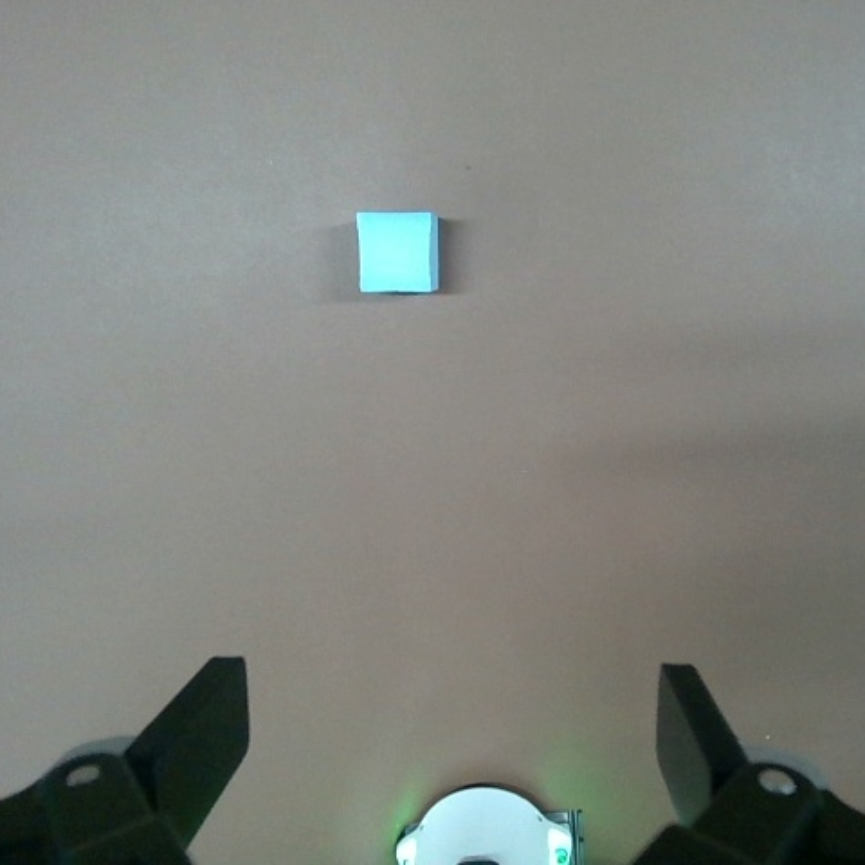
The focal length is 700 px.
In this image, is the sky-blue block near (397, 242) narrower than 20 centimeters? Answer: yep
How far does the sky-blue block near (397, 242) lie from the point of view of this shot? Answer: 54.8 centimeters.
